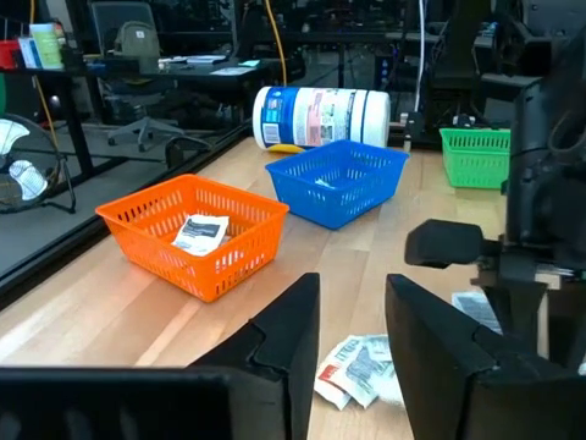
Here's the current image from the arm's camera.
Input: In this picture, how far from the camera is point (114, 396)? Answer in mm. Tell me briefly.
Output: Roughly 35 mm from the viewpoint.
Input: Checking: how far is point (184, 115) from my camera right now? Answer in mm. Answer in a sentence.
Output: Point (184, 115) sits about 3119 mm away.
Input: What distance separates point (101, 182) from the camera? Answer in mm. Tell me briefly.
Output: Depth: 2414 mm.
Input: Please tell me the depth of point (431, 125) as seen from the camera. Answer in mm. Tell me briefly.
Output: Depth: 682 mm.
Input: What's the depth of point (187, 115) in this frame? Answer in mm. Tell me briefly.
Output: Depth: 3101 mm.
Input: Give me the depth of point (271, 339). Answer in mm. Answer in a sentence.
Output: That's 68 mm.
